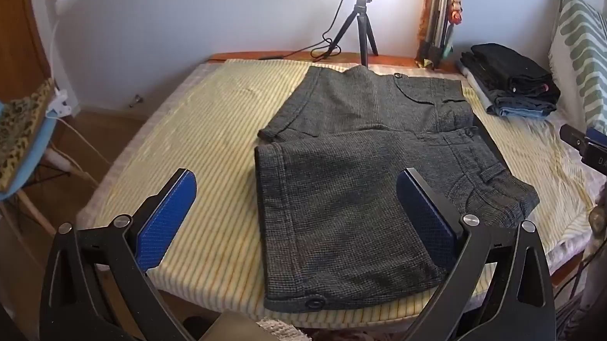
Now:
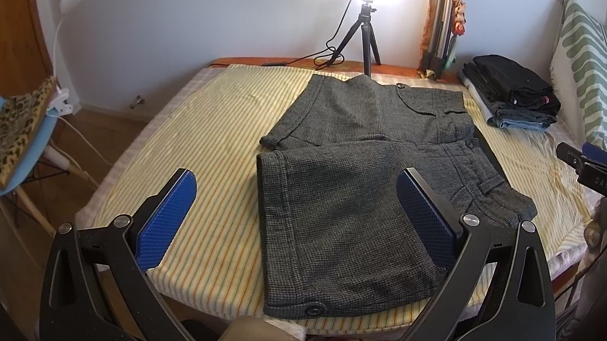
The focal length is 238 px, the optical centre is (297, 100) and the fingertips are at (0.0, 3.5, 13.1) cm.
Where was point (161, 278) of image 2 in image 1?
[162, 275]
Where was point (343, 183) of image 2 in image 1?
[342, 173]
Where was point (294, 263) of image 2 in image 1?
[294, 255]
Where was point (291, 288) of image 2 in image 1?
[291, 280]
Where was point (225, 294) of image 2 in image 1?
[225, 288]
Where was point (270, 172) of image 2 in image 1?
[268, 164]
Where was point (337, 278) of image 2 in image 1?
[338, 269]
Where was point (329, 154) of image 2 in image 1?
[327, 144]
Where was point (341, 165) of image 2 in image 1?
[339, 155]
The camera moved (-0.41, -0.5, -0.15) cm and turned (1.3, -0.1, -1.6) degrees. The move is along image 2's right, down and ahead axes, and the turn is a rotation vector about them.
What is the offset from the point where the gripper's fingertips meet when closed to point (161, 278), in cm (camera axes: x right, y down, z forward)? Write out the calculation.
Same point in image 1: (162, 275)
Lens distortion: too large to triangulate
Depth by eye ~ 18.3 cm
Right of the camera ~ -15.8 cm
Down from the camera ~ 20.6 cm
Offset = (right, down, depth) - fingertips = (-15.8, 20.6, 18.3) - (0.0, 3.5, 13.1) = (-15.8, 17.1, 5.2) cm
Between the fingers? no
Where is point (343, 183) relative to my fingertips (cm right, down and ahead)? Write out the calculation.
Same point in image 1: (342, 173)
Lens distortion: small
Without the rotation = (342, 173) rotated by (-1.3, 0.1, 1.6) degrees = (341, 180)
Parallax in y = 180 - 183 = -3 px, too small to triangulate
Depth by eye ~ 28.5 cm
Right of the camera ~ 5.8 cm
Down from the camera ~ 10.5 cm
Offset = (right, down, depth) - fingertips = (5.8, 10.5, 28.5) - (0.0, 3.5, 13.1) = (5.8, 7.0, 15.4) cm
Between the fingers? no
